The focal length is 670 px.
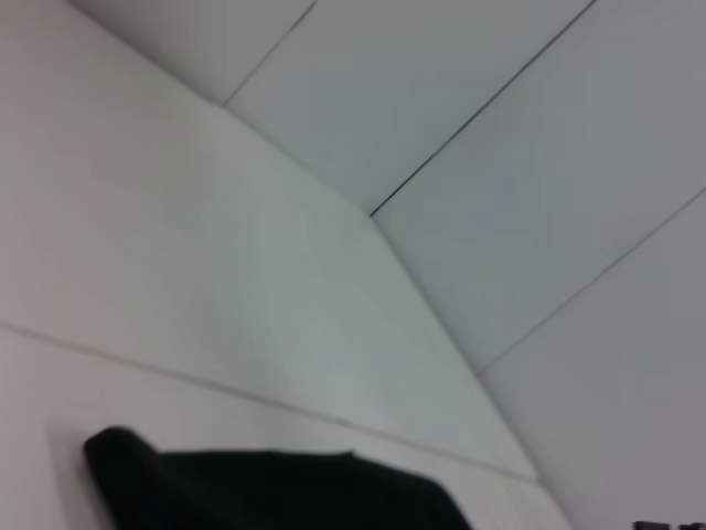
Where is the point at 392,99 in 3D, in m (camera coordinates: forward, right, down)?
(1.093, 0.076, -0.275)

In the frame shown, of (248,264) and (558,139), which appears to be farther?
(558,139)

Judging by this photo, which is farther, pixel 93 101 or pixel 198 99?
pixel 198 99

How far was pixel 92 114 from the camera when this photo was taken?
0.617 meters

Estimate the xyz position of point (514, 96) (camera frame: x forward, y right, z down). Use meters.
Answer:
(1.143, 0.286, -0.292)

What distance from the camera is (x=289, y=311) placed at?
0.650 metres

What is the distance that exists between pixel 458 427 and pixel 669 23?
68.8 centimetres

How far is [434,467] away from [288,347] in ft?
0.653

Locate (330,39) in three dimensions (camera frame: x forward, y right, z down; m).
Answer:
(0.974, -0.021, -0.332)

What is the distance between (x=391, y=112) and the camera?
1112mm

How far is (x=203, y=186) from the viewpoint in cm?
70.5

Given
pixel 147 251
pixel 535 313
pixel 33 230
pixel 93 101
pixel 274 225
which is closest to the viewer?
pixel 33 230

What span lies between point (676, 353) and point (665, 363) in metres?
0.019

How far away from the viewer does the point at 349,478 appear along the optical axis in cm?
51.2

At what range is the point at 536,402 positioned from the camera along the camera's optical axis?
3.185 ft

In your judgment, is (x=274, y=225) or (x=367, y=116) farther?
(x=367, y=116)

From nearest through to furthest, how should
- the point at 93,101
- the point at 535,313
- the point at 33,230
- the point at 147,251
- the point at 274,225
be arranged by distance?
the point at 33,230, the point at 147,251, the point at 93,101, the point at 274,225, the point at 535,313

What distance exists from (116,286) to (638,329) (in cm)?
72.1

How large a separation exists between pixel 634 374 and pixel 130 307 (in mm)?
704

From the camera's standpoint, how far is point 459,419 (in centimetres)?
82.8

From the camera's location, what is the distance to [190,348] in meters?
0.471

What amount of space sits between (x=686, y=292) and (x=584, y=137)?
0.289 metres

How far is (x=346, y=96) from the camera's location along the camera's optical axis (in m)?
1.055
